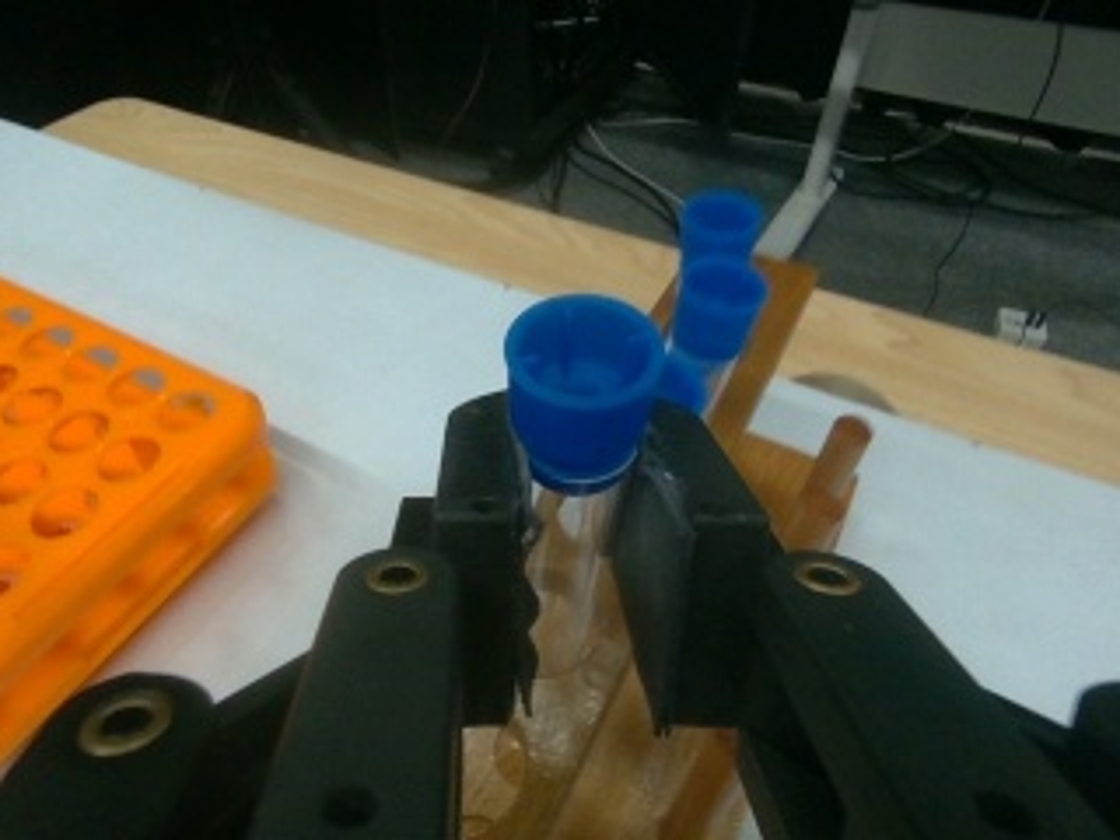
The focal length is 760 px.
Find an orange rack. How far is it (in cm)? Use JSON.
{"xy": [26, 463], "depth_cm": 22.0}
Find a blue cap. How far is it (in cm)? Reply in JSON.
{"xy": [582, 344], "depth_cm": 7.3}
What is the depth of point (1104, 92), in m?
1.238
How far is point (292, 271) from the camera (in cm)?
36.9
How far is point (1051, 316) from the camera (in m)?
1.326
